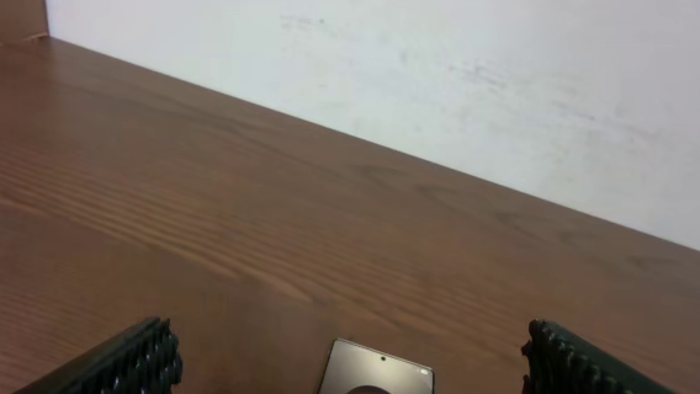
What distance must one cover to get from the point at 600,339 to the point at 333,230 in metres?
0.276

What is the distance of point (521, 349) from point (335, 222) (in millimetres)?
203

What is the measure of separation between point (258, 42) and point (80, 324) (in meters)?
0.420

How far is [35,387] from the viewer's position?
6.2 cm

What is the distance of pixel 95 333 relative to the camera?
9.71 inches

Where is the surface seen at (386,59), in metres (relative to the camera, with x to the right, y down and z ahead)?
(0.049, -0.184, 0.537)

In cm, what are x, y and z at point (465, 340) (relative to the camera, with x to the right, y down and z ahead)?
(9.4, 11.7, 32.3)

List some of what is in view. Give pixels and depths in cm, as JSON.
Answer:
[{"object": "pale wall", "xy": [456, 78], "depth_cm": 53.6}]

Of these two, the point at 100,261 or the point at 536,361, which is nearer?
the point at 536,361

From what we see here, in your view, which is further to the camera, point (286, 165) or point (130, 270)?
point (286, 165)

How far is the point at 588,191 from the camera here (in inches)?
23.10

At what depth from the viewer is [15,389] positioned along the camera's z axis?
21.1 centimetres

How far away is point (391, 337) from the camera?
306 millimetres

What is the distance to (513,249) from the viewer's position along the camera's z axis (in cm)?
46.0

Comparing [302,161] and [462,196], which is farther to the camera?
[462,196]

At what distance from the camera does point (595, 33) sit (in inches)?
19.18

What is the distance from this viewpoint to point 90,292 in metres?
0.268

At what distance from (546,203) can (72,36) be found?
737 mm
